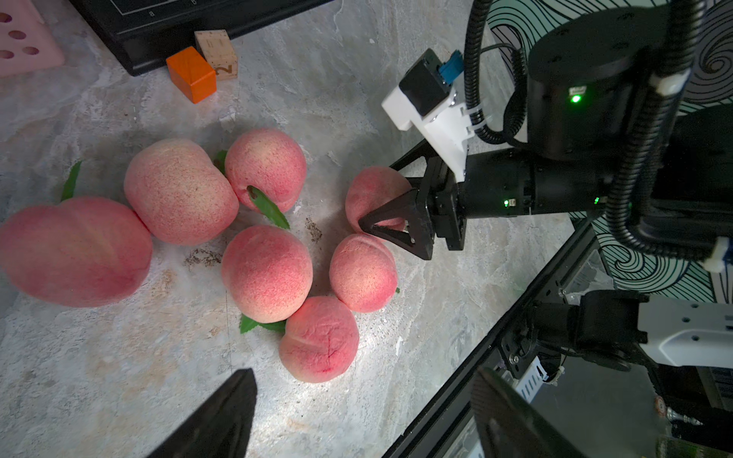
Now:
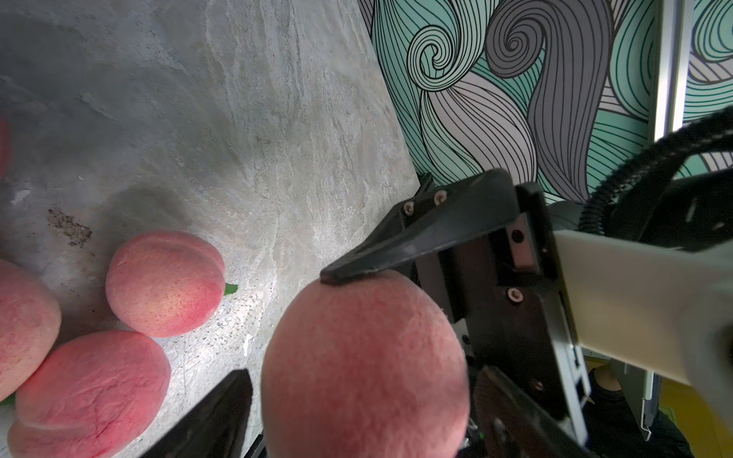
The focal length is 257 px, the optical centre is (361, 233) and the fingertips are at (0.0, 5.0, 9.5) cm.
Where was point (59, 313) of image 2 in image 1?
[312, 277]
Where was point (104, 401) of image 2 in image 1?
[332, 335]
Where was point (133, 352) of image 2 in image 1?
[345, 312]
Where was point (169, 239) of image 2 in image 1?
[368, 240]
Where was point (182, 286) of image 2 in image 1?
[376, 272]
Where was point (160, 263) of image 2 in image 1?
[364, 254]
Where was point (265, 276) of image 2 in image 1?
[416, 291]
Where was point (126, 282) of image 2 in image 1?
[345, 263]
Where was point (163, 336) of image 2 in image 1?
[357, 309]
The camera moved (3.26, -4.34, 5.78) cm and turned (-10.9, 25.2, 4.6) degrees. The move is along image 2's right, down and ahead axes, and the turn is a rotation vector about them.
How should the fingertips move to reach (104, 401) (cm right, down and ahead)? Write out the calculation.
Same point in image 1: (332, 335)
Lens distortion: small
With the camera's turn undone = (332, 335) rotated by (10.9, -25.2, -4.6) degrees = (216, 299)
Shift in x = 216 - 104 = 112 px
Pixels from centre = 216 - 361 = -145 px
Depth = (focal length * move right - pixels from centre * move ahead) / shift = (257 * 3.26 - (-145) * 5.78) / 112 = (837.82 - (-838.1)) / 112 = 1675.92 / 112 = 15.0 cm
Right of the camera ≈ -15.1 cm
Down from the camera ≈ 9.2 cm
From the fingertips = (right, down, depth) - fingertips = (-15.1, 9.2, 15.0) - (0.0, 5.0, 9.5) = (-15.1, 4.2, 5.5) cm
Would the fingertips close on that exact spot? no
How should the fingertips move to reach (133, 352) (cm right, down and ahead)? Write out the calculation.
Same point in image 1: (345, 312)
Lens distortion: small
With the camera's turn undone = (345, 312) rotated by (10.9, -25.2, -4.6) degrees = (229, 273)
Shift in x = 229 - 133 = 96 px
Pixels from centre = 229 - 361 = -132 px
Depth = (focal length * move right - pixels from centre * move ahead) / shift = (257 * 3.26 - (-132) * 5.78) / 96 = (837.82 - (-762.96)) / 96 = 1600.78 / 96 = 16.7 cm
Right of the camera ≈ -14.8 cm
Down from the camera ≈ 7.3 cm
From the fingertips = (right, down, depth) - fingertips = (-14.8, 7.3, 16.7) - (0.0, 5.0, 9.5) = (-14.8, 2.3, 7.2) cm
Would the fingertips close on that exact spot? no
